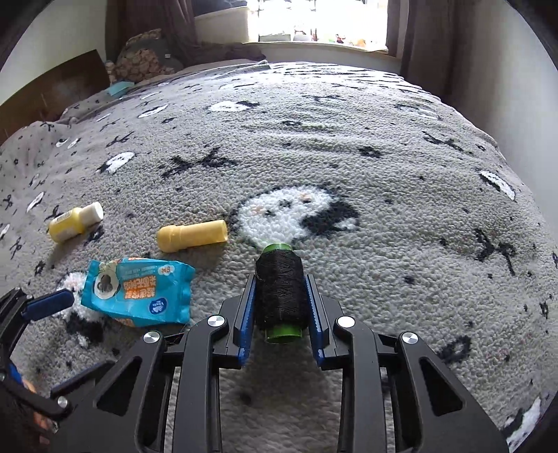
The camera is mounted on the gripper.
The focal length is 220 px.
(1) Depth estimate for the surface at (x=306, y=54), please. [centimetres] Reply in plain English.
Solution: The surface at (x=306, y=54) sits 103 centimetres from the camera.
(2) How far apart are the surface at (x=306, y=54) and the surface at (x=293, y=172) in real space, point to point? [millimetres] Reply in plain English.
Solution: From the surface at (x=306, y=54) to the surface at (x=293, y=172) it is 1358 millimetres.
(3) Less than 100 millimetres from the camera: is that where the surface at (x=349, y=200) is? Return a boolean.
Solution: False
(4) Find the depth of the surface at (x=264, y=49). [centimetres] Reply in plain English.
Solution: In camera coordinates, the surface at (x=264, y=49) has a depth of 104 centimetres.
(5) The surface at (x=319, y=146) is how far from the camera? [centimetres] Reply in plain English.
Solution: The camera sees the surface at (x=319, y=146) at a depth of 23 centimetres.
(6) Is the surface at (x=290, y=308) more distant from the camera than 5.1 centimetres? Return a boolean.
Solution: True
